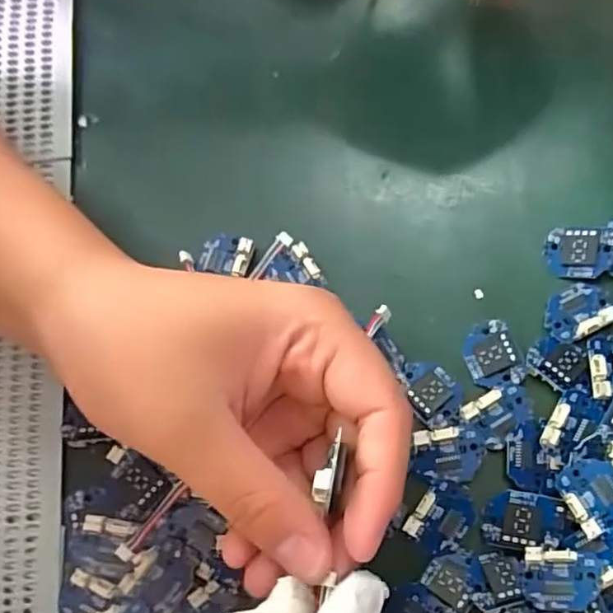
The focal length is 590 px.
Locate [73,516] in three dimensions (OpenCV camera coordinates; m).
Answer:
(-0.089, 0.084, 0.239)

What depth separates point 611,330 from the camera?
232 millimetres

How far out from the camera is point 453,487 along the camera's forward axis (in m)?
0.216

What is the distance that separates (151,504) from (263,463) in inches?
3.82

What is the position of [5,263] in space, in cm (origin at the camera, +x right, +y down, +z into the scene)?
(-8.6, -0.9, 20.1)

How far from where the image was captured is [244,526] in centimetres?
15.6

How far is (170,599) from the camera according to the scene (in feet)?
0.703

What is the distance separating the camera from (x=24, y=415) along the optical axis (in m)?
0.265

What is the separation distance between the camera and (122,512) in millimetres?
236

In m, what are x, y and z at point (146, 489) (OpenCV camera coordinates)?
(-0.061, 0.074, 0.237)

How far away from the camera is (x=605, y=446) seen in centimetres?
20.2

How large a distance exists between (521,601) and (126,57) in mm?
314

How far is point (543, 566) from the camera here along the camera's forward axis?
0.190 m

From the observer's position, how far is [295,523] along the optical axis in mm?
153
